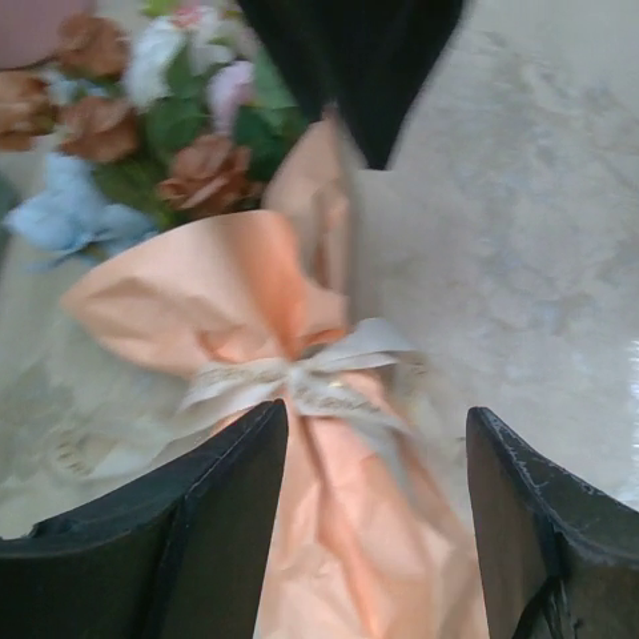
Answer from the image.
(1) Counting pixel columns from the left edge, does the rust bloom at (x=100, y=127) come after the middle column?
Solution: no
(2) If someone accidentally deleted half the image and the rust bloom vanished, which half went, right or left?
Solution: left
